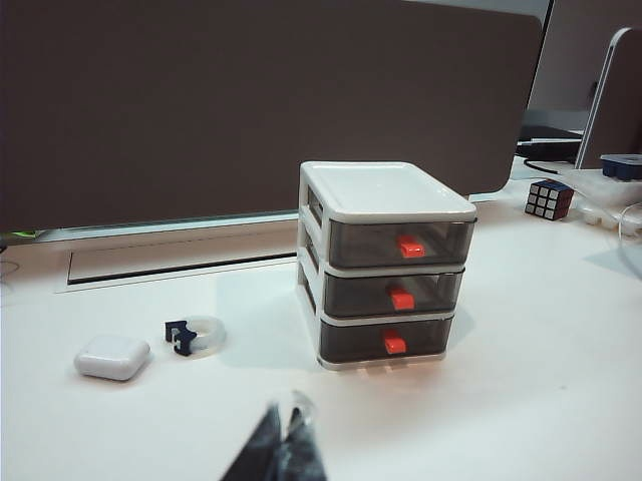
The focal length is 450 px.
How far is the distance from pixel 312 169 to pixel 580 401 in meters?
0.34

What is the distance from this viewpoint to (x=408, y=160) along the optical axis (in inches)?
31.01

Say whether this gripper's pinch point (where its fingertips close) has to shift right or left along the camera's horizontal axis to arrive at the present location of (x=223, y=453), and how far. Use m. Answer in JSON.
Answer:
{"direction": "left", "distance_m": 0.069}

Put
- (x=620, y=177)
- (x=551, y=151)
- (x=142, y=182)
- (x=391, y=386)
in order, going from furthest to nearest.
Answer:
1. (x=551, y=151)
2. (x=620, y=177)
3. (x=142, y=182)
4. (x=391, y=386)

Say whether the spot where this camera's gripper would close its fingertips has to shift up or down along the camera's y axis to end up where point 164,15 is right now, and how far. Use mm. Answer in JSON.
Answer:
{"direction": "up", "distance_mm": 311}

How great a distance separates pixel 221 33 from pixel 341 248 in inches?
14.76

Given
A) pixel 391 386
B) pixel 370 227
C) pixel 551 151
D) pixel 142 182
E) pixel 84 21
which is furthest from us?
pixel 551 151

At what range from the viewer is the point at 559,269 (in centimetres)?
67.1

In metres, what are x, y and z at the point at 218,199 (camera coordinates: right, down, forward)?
(-0.169, -0.064, 0.691)

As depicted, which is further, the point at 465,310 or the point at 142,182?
the point at 142,182

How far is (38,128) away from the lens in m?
0.56

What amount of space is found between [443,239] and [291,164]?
37.7 centimetres

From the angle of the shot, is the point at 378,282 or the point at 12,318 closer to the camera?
the point at 378,282

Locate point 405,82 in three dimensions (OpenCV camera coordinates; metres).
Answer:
(0.119, -0.249, 0.714)

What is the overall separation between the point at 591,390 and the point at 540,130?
4.386ft

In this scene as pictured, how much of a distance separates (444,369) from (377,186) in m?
0.19

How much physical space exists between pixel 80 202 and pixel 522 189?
89.8 centimetres

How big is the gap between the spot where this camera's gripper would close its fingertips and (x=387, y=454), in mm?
286

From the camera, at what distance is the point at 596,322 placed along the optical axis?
54.2cm

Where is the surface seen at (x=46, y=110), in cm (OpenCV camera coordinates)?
(-34.3, -15.9, 55.5)

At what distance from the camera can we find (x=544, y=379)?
44.1cm

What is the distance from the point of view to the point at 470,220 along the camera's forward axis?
0.39 m

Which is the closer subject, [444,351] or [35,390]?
[35,390]

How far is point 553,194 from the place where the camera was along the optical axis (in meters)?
0.86

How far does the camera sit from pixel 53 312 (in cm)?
48.8

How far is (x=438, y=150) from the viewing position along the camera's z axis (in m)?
0.80

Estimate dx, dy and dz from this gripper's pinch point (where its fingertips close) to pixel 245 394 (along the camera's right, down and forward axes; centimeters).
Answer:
(-6.4, 9.4, 30.0)
